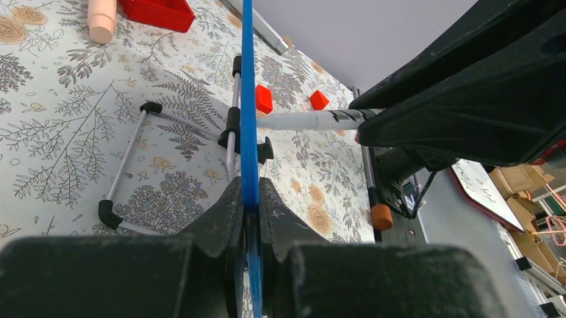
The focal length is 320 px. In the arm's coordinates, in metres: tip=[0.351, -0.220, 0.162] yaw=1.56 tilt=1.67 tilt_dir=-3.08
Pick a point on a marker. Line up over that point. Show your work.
Marker: at (326, 120)
Going straight down, the gripper lands at: (142, 293)
Offset right in the picture ≈ 0.018 m
Offset up in the picture ≈ 0.022 m
Picture right, in the arm's axes = (cos(yaw), sin(yaw)) = (cos(1.56), sin(1.56)) = (0.011, 1.000)
Picture up, in the arm's axes = (-sin(yaw), cos(yaw)) = (-1.000, 0.011)
Move = offset right * picture right + offset up * picture up = 0.018 * (0.011, 1.000) + 0.022 * (-1.000, 0.011) = (-0.022, 0.018) m
New position = tip + move = (0.351, -0.220) + (-0.022, 0.018) = (0.329, -0.202) m
Length of the move = sqrt((-0.022)^2 + 0.018^2) = 0.028 m
Lined up before the move (within 0.02 m)? 0.028 >= 0.02, so no
